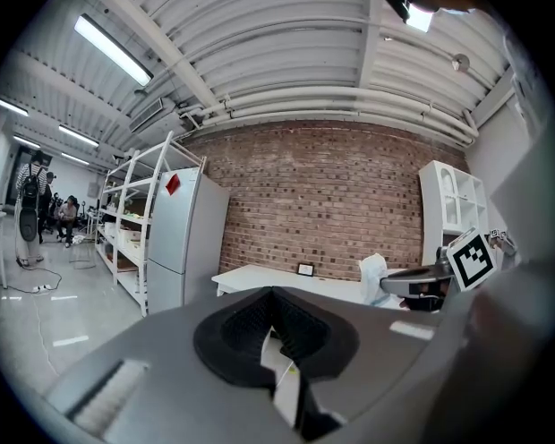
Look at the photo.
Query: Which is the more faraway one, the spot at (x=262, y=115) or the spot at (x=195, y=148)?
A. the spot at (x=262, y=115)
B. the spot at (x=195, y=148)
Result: B. the spot at (x=195, y=148)
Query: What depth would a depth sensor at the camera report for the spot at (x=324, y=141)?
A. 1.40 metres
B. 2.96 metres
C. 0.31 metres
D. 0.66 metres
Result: A. 1.40 metres
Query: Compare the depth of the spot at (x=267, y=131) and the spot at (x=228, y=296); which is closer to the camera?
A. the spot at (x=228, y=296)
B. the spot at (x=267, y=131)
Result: A. the spot at (x=228, y=296)
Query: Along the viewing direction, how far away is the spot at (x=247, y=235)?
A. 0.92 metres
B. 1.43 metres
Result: B. 1.43 metres
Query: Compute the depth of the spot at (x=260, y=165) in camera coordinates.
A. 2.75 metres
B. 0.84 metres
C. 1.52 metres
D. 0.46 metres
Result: C. 1.52 metres
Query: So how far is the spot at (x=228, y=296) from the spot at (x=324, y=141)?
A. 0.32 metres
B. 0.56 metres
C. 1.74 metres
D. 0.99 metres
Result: C. 1.74 metres
